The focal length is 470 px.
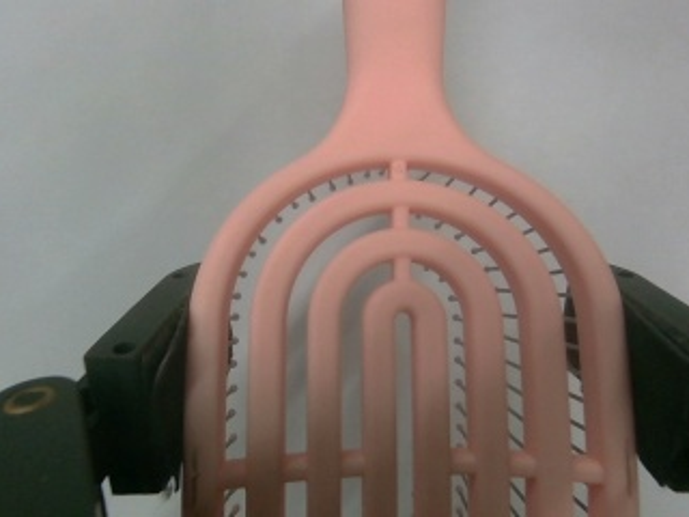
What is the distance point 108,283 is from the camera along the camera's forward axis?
0.16 meters

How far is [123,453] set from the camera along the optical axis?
0.215ft

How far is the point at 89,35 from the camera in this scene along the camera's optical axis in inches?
6.67

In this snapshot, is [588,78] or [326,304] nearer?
[326,304]

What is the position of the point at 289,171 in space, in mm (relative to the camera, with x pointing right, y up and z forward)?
(-9, 14, 76)

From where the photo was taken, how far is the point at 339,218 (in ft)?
0.24

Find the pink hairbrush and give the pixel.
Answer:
(401,324)

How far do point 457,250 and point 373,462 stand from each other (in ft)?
0.11

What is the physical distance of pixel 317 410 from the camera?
6.9 cm

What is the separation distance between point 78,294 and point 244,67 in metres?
0.10

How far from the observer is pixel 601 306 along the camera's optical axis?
7.1 cm

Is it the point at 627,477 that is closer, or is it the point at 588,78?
the point at 627,477

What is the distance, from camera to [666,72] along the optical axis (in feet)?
0.58

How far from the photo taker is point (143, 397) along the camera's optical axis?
6.3 centimetres

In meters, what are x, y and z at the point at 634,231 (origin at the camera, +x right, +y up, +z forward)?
(0.104, 0.010, 0.166)

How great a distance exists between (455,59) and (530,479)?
5.92 inches

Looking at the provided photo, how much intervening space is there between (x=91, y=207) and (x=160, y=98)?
45 mm
